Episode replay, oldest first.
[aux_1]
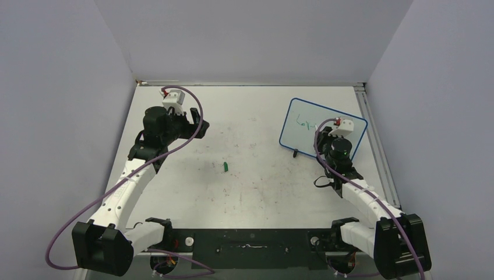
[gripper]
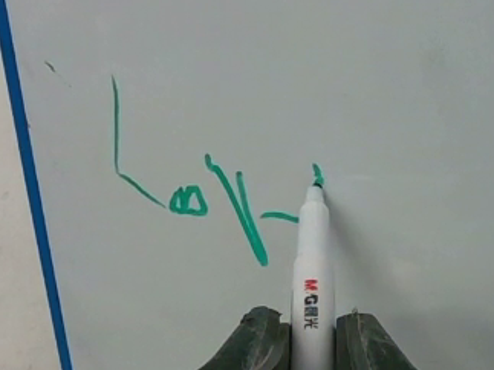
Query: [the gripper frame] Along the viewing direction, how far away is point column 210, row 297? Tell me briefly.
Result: Somewhere near 0.226 m.
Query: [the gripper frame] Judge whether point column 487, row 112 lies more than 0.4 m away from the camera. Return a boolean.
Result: false
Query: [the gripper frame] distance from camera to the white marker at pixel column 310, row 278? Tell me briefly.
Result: 0.148 m or so.
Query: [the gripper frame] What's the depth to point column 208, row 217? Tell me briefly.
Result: Approximately 0.214 m.
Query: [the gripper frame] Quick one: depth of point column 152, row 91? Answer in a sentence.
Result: Point column 152, row 91 sits about 0.210 m away.
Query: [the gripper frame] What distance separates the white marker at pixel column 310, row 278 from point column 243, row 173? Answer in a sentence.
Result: My estimate is 0.060 m.
